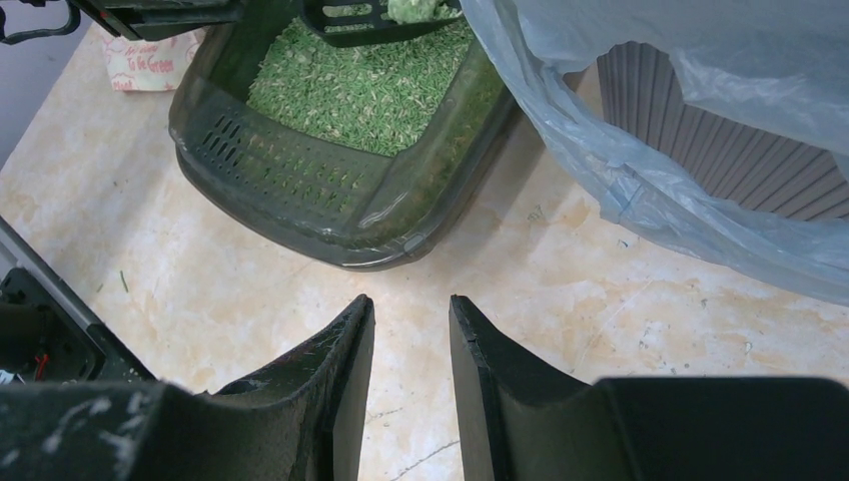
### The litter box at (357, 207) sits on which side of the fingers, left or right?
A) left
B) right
A)

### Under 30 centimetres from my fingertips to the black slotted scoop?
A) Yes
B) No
A)

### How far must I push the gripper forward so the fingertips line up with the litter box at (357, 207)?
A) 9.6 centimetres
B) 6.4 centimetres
A)

